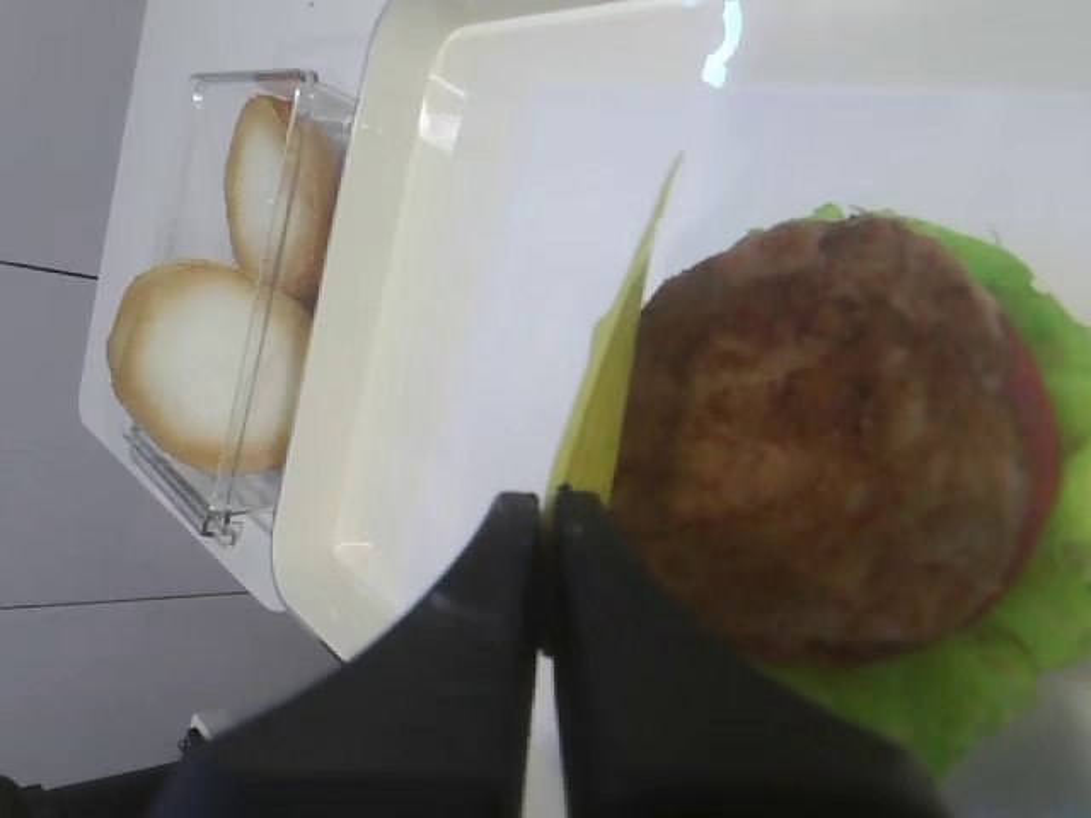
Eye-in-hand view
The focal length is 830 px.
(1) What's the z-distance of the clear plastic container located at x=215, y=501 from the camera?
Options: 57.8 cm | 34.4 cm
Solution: 34.4 cm
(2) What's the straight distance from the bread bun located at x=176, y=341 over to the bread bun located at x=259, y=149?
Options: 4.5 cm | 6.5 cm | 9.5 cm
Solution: 9.5 cm
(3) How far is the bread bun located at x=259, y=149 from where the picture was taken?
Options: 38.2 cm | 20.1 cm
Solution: 38.2 cm
